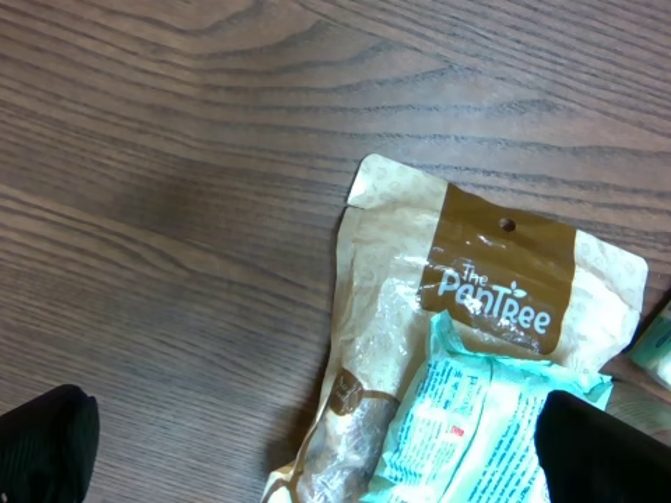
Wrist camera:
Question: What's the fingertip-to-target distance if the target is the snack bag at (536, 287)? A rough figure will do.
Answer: about 6 in

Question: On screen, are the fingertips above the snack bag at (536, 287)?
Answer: no

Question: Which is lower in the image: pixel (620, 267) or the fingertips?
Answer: the fingertips

